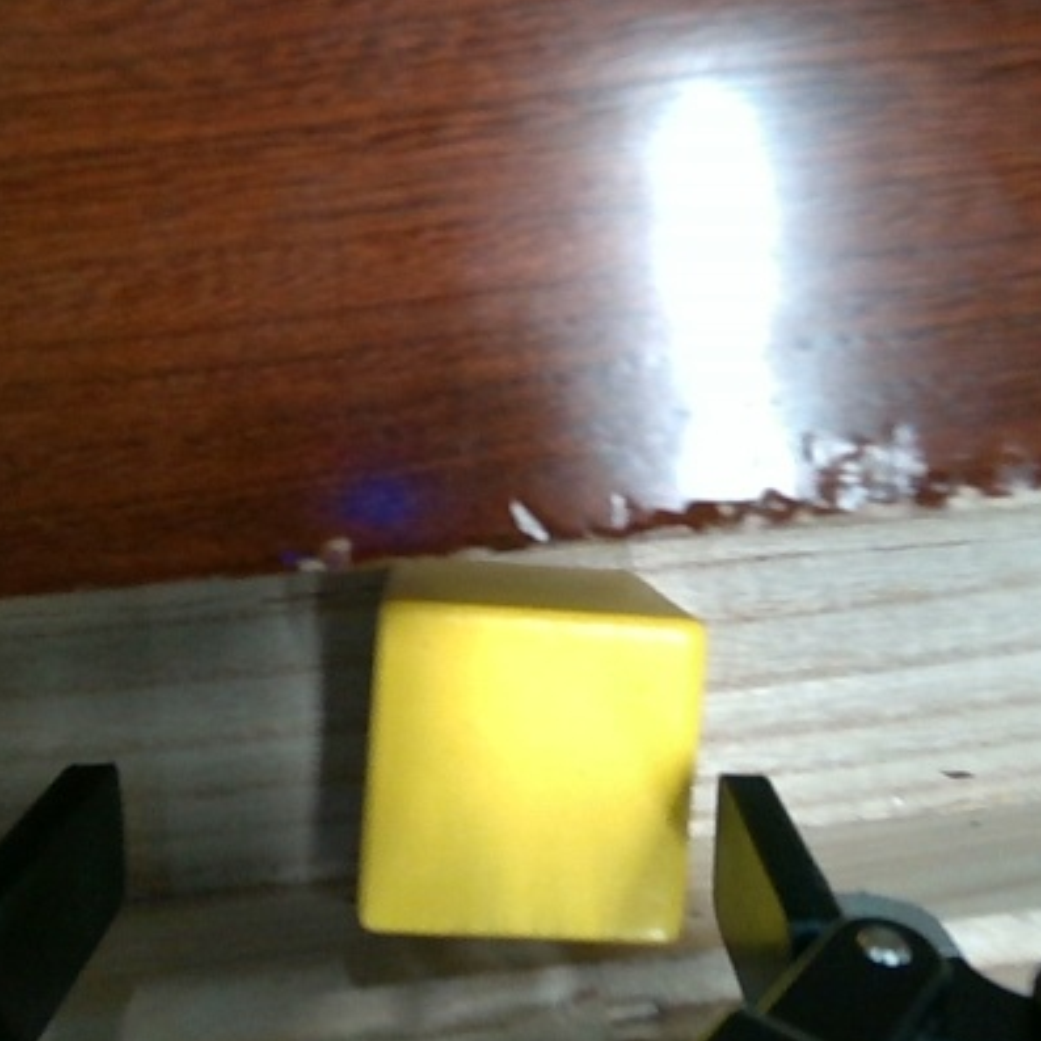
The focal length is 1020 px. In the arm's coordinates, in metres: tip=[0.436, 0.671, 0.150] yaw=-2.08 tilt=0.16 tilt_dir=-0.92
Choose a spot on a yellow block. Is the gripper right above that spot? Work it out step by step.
Yellow block: at (536, 693)
Where the gripper would land: (427, 798)
Offset right in the image ≈ 0.016 m
Offset up in the image ≈ 0.019 m
Image right, in the arm's axes = (cos(yaw), sin(yaw)) = (cos(-2.08), sin(-2.08)) = (-0.487, -0.873)
Image up, in the arm's axes = (-sin(yaw), cos(yaw)) = (0.873, -0.487)
Move = offset right × image right + offset up × image up = 0.016 × (-0.487, -0.873) + 0.019 × (0.873, -0.487) = (0.009, -0.023) m
Target = tip + move = (0.436, 0.671) + (0.009, -0.023) = (0.445, 0.648) m
Distance to move = √(0.009² + (-0.023)²) = 0.025 m
Lined up (within 0.02 m)? 0.025 ≥ 0.02, so no
